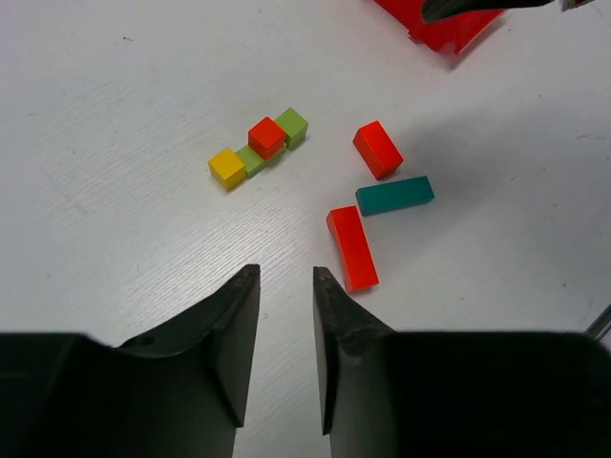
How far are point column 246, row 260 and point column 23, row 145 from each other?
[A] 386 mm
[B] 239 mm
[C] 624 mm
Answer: [B]
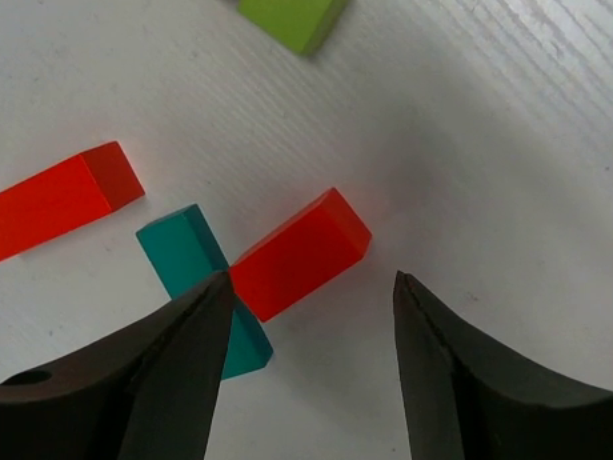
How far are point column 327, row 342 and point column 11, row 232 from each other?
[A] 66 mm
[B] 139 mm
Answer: [B]
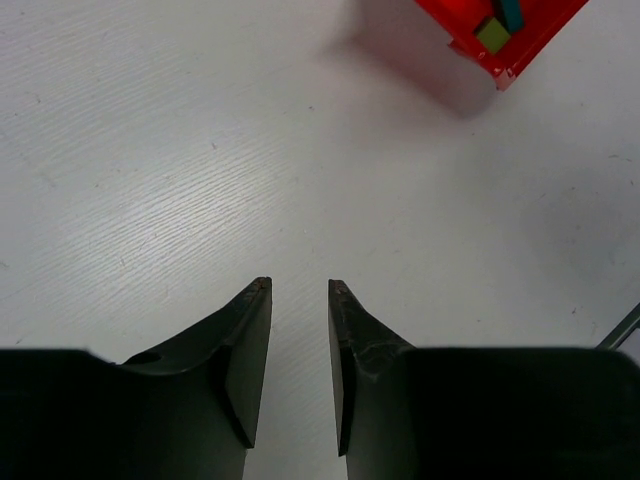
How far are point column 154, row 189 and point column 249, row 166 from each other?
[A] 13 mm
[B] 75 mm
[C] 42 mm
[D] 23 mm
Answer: [B]
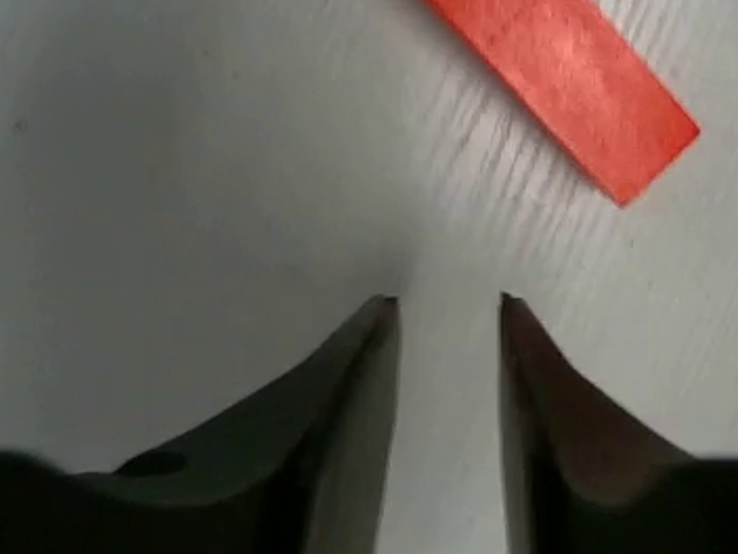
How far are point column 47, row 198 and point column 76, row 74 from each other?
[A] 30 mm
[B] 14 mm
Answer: [A]
